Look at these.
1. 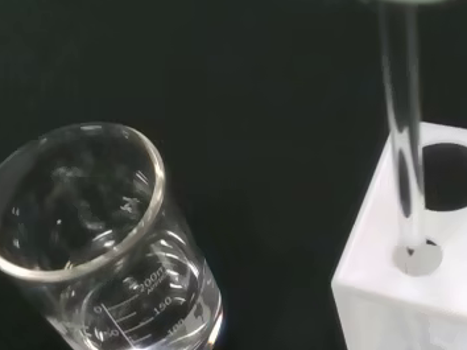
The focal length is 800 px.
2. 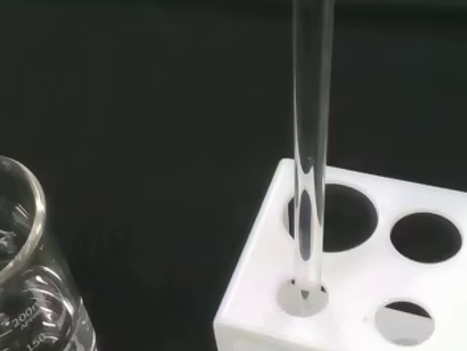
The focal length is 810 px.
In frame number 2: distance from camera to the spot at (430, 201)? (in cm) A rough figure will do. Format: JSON {"result_cm": 27}
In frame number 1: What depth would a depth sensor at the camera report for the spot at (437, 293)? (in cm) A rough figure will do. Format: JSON {"result_cm": 24}
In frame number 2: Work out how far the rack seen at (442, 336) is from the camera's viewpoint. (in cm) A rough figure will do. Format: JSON {"result_cm": 24}
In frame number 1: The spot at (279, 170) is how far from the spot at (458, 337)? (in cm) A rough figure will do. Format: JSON {"result_cm": 12}
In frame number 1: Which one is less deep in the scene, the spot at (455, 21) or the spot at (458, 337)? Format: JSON {"result": "spot at (458, 337)"}
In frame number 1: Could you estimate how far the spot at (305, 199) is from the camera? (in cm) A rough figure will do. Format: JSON {"result_cm": 38}
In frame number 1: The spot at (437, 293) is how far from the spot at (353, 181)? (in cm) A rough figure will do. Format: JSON {"result_cm": 14}
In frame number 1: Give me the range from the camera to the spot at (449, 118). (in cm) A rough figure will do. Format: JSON {"result_cm": 39}
